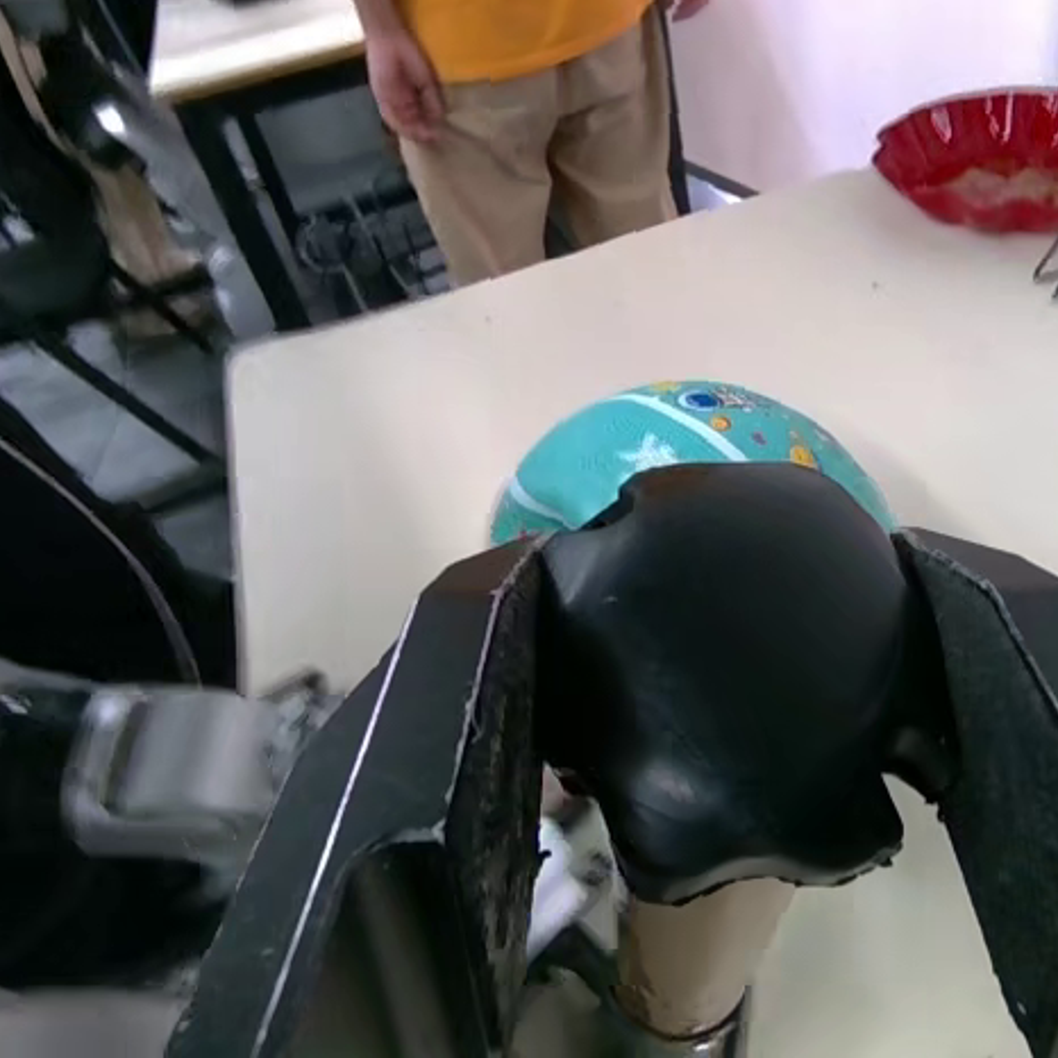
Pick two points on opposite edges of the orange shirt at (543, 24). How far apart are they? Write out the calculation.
Real size ≈ 27.0 cm
Opposite edges: (407, 24), (634, 24)
Apparent size = 634 - 407 = 227 px
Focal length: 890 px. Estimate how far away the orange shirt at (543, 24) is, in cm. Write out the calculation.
Distance = focal length * real size / apparent size = 890 * 27.0 / 227 = 105.9 cm
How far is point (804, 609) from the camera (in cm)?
8.2
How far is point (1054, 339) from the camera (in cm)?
59.0
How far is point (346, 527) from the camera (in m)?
0.57
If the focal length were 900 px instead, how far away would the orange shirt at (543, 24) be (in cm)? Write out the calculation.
Distance = focal length * real size / apparent size = 900 * 27.0 / 227 = 107.0 cm
